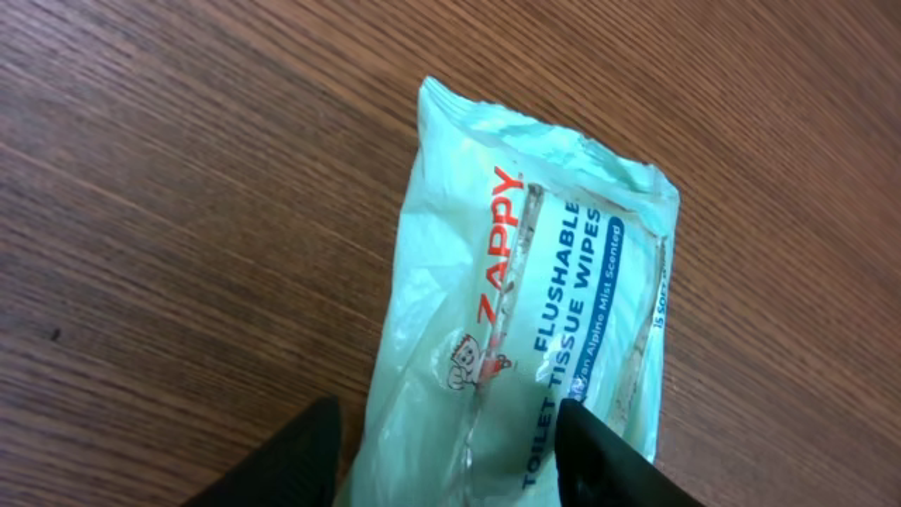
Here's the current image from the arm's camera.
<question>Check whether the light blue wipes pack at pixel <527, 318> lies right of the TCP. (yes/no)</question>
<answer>Yes.</answer>
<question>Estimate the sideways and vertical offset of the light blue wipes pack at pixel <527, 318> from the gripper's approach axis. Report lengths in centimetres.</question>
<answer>Right 1.6 cm, up 2.1 cm.</answer>
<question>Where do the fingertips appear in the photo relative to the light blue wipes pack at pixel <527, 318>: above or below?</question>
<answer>Below.</answer>
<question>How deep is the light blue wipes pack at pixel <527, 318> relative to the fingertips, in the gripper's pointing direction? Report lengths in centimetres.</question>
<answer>Around 0.7 cm.</answer>
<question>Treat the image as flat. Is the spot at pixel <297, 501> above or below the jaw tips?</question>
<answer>Below.</answer>
